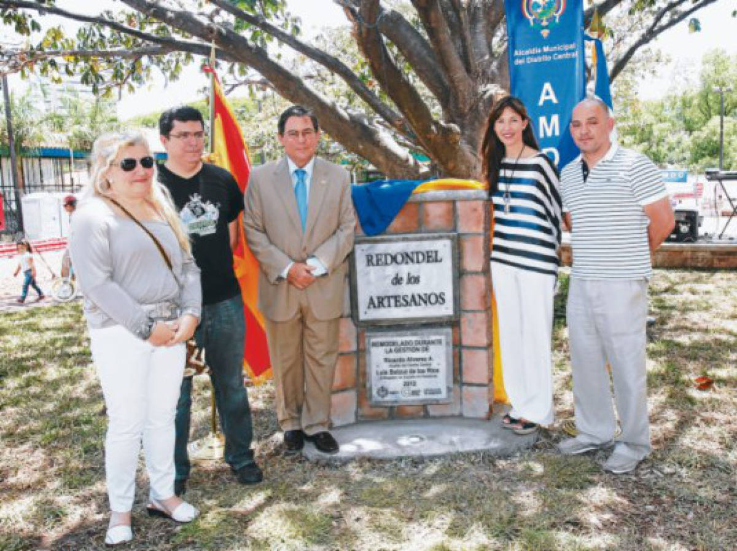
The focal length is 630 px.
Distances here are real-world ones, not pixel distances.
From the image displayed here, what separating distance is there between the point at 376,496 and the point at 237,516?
74 centimetres

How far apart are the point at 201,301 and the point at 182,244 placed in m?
0.31

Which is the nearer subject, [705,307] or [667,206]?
[667,206]

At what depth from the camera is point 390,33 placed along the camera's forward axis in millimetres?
7441

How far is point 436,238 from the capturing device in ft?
13.7

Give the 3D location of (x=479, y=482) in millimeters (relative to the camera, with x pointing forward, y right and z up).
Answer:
(3521, 624, -1158)

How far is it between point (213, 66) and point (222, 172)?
1.18 m

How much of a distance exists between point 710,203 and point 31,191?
30.0 m

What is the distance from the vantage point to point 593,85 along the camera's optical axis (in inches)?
219

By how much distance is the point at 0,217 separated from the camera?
74.7 feet

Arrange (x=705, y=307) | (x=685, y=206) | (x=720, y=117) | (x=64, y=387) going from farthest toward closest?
1. (x=720, y=117)
2. (x=685, y=206)
3. (x=705, y=307)
4. (x=64, y=387)

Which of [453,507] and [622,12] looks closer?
[453,507]

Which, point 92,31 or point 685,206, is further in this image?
point 685,206

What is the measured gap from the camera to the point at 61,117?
128 ft

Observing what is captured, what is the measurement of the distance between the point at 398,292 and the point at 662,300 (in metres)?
5.95

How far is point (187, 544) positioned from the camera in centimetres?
301

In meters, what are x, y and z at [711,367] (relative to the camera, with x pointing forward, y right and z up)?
(5.55, 3.03, -0.81)

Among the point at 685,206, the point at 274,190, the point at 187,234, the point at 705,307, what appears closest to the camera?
the point at 187,234

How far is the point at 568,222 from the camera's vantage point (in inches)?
154

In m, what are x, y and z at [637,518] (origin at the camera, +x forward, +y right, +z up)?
(3.11, 1.33, -1.20)

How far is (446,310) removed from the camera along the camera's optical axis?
421 cm

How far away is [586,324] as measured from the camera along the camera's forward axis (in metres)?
3.67

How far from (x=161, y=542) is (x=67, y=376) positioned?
3.60 m
